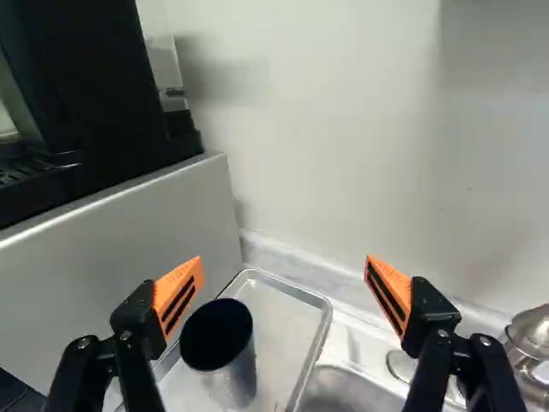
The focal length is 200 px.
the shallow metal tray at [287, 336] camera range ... 0.408 meters
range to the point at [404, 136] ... 0.294 meters
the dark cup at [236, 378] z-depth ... 0.246 meters
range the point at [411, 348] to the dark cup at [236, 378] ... 0.219 meters
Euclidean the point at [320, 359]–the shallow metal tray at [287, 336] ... 0.072 meters
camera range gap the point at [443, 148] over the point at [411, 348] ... 0.163 meters
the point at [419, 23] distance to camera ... 0.233 meters
